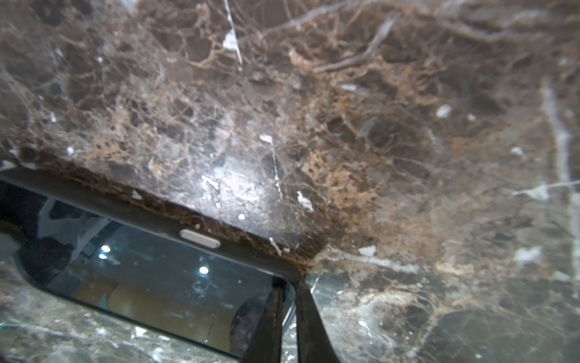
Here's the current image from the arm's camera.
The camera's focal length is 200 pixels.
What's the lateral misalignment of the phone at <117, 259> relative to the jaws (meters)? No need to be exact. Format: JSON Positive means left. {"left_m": 0.09}
